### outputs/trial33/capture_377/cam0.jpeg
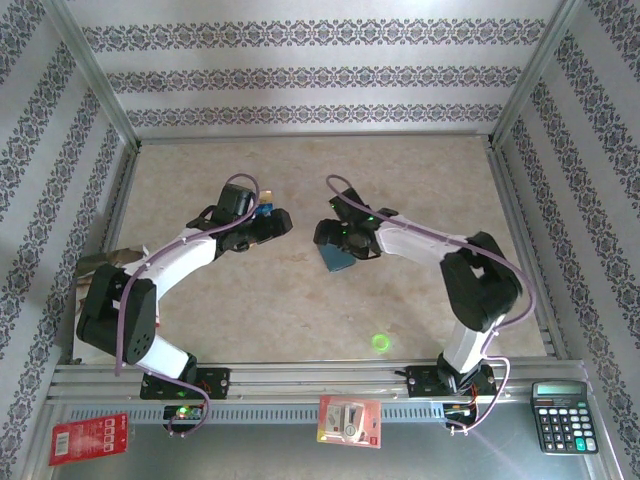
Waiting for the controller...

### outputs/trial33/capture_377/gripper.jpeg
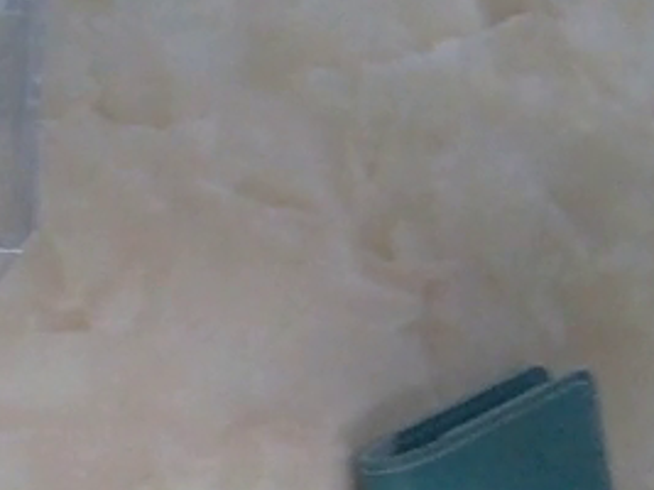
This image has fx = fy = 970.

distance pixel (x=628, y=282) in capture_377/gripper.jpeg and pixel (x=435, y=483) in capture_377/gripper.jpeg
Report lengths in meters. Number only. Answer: 0.115
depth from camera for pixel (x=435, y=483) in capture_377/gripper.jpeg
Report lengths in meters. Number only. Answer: 0.226
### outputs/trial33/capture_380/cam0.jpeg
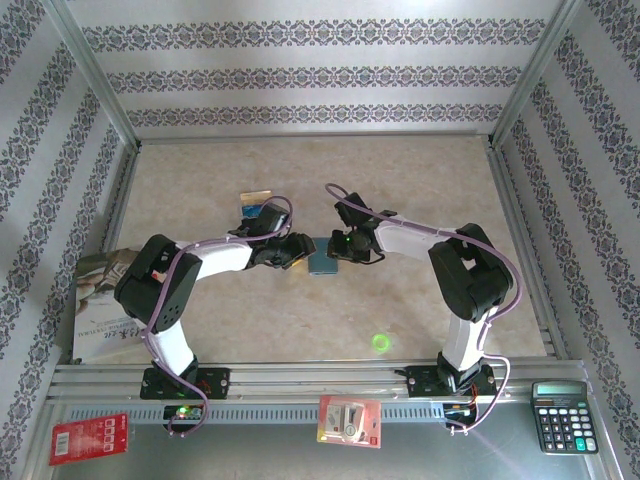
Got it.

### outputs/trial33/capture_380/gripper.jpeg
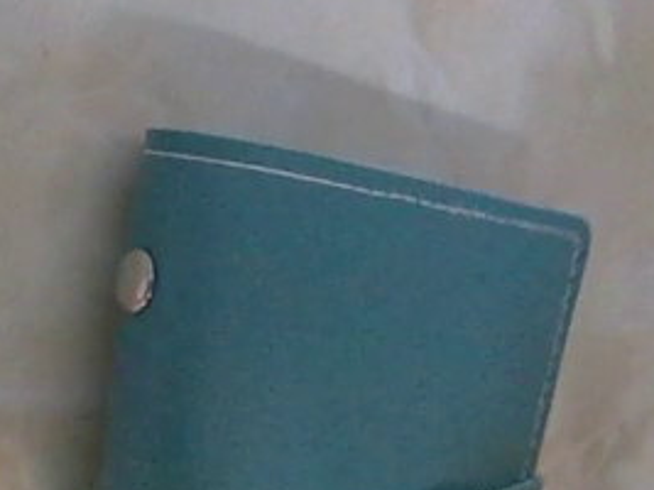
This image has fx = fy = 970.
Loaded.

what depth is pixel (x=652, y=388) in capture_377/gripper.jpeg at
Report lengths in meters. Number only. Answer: 0.315
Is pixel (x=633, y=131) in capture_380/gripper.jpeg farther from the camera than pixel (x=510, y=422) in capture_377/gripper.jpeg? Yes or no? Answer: No
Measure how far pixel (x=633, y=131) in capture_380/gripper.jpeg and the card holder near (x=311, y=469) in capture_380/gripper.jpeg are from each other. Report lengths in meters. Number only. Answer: 0.105
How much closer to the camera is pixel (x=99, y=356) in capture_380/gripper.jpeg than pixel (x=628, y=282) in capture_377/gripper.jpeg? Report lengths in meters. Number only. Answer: 0.204
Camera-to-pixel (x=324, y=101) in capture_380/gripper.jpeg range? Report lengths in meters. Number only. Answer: 0.128
